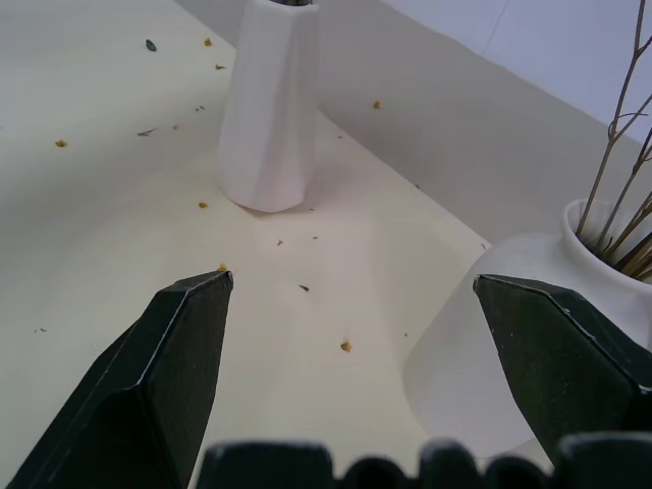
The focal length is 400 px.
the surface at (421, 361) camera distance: 9 in
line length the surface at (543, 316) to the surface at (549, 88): 26 in
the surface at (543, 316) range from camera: 3 in
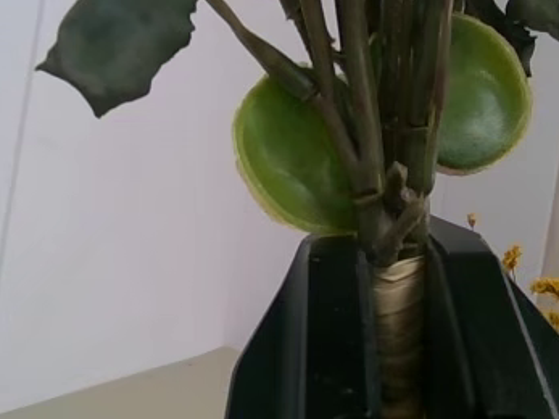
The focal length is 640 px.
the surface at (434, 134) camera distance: 3 in
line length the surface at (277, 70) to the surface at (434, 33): 1 in
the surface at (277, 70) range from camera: 4 in
